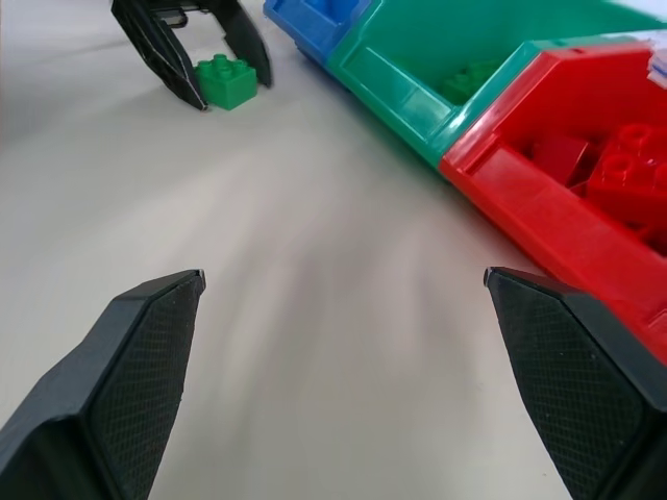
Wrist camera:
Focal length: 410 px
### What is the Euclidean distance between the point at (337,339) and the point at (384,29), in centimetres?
roughly 19.7 centimetres

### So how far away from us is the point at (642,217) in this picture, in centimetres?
roughly 15.4 centimetres

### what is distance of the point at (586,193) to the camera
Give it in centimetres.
roughly 16.6 centimetres

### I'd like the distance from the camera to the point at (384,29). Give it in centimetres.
roughly 25.2 centimetres

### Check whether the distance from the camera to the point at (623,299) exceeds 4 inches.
yes

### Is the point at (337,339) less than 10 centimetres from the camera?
no

